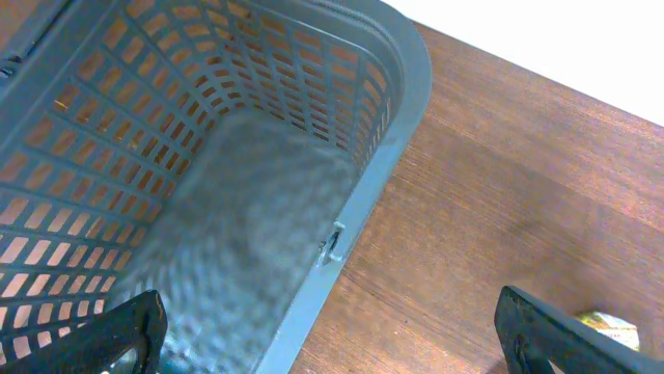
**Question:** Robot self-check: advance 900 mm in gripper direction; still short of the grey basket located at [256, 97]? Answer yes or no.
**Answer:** No.

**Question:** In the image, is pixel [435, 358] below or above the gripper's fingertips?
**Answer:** Below.

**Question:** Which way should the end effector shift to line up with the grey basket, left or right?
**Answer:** left

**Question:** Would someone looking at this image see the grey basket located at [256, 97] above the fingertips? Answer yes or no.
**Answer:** Yes.

